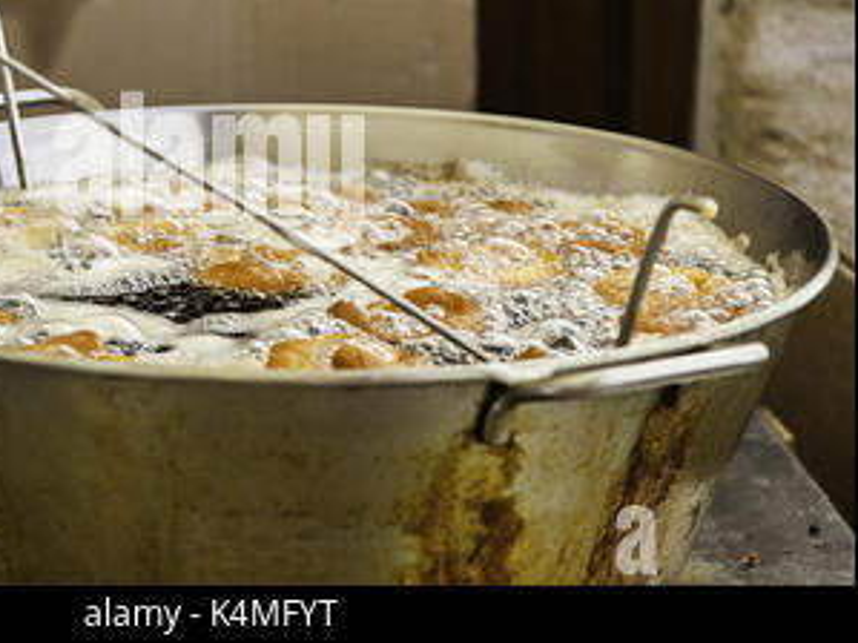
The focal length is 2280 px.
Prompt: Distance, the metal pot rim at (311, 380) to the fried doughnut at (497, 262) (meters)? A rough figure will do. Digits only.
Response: 0.3

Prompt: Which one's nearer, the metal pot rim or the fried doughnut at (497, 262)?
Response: metal pot rim

